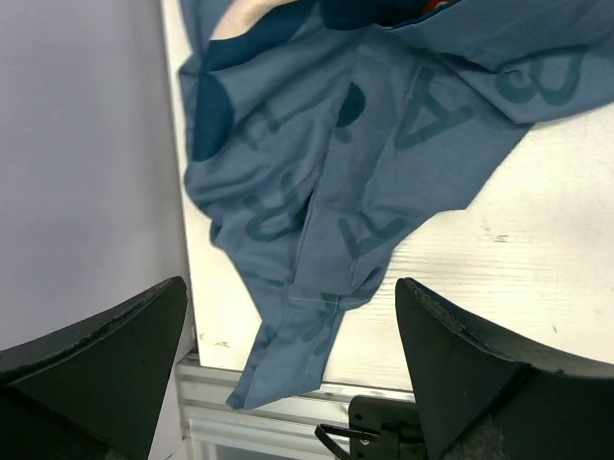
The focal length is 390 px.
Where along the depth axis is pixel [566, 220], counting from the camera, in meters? 0.284 meters
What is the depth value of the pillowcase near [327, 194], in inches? 11.1 inches
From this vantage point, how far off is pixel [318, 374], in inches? 13.9 inches
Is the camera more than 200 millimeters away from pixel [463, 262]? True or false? True
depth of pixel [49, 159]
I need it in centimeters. 28.4 centimeters
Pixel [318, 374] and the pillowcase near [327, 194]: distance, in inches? 6.7 inches
